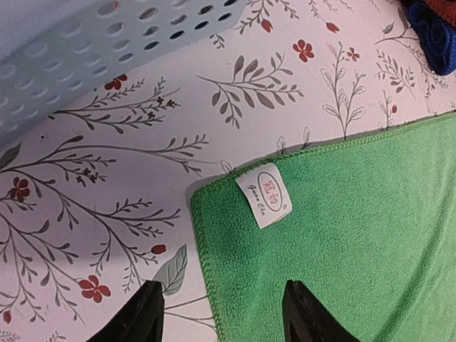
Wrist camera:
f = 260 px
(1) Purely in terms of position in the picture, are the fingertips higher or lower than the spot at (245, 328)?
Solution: Higher.
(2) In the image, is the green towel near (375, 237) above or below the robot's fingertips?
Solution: Above.
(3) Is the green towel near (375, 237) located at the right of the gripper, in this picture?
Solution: yes
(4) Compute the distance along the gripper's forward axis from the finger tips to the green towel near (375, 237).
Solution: 6.5 cm.
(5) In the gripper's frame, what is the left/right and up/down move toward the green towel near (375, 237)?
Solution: Right by 11.3 cm, down by 3.7 cm.
